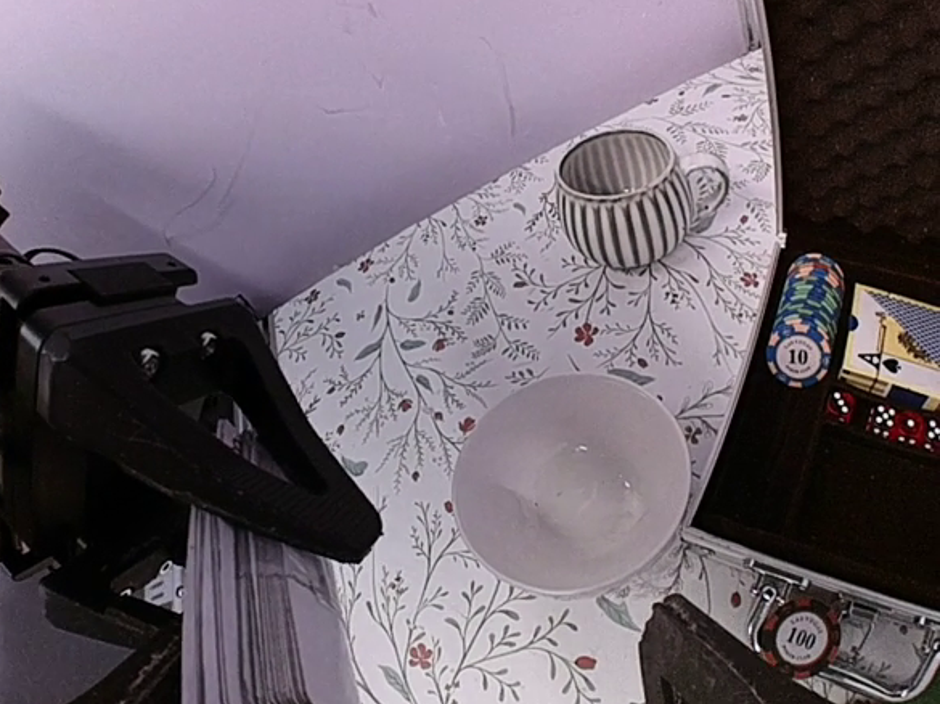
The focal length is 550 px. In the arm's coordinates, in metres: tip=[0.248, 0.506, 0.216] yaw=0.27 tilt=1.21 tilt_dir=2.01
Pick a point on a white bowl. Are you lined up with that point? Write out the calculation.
White bowl: at (571, 495)
Where the gripper would land if lowered straight down: (602, 700)
Offset right in the image ~ 0.001 m
Offset up in the image ~ 0.114 m
Image right, in the arm's axes = (cos(yaw), sin(yaw)) = (cos(0.27), sin(0.27)) = (0.964, 0.267)
Image up, in the arm's axes = (-sin(yaw), cos(yaw)) = (-0.267, 0.964)
Move = offset right * image right + offset up * image up = 0.001 * (0.964, 0.267) + 0.114 * (-0.267, 0.964) = (-0.029, 0.110) m
Goal = tip + move = (0.248, 0.506) + (-0.029, 0.110) = (0.219, 0.616) m
Length of the move = sqrt((-0.029)**2 + 0.110**2) = 0.114 m
Lined up (within 0.02 m)? 0.114 >= 0.02, so no
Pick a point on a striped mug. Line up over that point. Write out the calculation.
Striped mug: at (630, 196)
Where the gripper would land if lowered straight down: (602, 700)
Offset right in the image ~ 0.090 m
Offset up in the image ~ 0.269 m
Image right, in the arm's axes = (cos(yaw), sin(yaw)) = (cos(0.27), sin(0.27)) = (0.964, 0.267)
Image up, in the arm's axes = (-sin(yaw), cos(yaw)) = (-0.267, 0.964)
Move = offset right * image right + offset up * image up = 0.090 * (0.964, 0.267) + 0.269 * (-0.267, 0.964) = (0.015, 0.283) m
Goal = tip + move = (0.248, 0.506) + (0.015, 0.283) = (0.263, 0.789) m
Length of the move = sqrt(0.015**2 + 0.283**2) = 0.283 m
Lined up to begin with (within 0.02 m)? 0.283 >= 0.02, so no
